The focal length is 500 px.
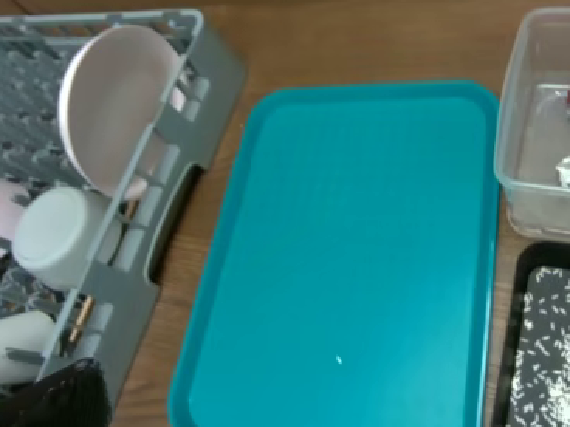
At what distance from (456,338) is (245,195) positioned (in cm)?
29.1

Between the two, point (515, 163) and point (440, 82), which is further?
point (440, 82)

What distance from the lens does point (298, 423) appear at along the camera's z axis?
47.3 centimetres

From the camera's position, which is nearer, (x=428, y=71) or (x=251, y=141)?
(x=428, y=71)

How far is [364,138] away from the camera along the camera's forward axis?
571mm

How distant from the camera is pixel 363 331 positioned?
481 millimetres

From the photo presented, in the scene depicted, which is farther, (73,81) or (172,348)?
(172,348)

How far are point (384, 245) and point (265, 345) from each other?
15.8 centimetres

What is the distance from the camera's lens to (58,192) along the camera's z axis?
59.1cm

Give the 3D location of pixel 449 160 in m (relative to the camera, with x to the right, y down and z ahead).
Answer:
(0.175, -0.057, 0.516)

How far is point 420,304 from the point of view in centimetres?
46.8

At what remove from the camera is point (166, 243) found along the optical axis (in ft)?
2.046

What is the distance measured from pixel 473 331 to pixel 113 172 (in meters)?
0.397

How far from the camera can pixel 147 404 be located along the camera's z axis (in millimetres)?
549

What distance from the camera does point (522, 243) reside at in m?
0.448

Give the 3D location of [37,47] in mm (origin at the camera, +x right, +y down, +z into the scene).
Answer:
(-379, -259, 821)

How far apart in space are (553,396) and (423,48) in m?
0.409

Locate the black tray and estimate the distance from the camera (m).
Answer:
[524,362], 0.411 m
